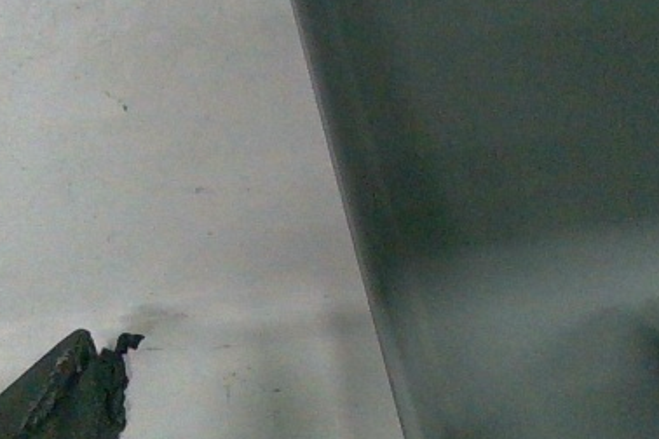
**Which way is the tray @ (586,105) from the gripper, left or right?**
right

**In the wrist camera's image, what's the vertical gap between the tray @ (586,105) and the gripper's pointing direction?**
1.8 centimetres up

**Should the TCP slide left or right to align with the shelf board @ (13,105)?**
left

**In gripper-forward terms, how far away is the tray @ (586,105) from the tips?**
4.3 centimetres

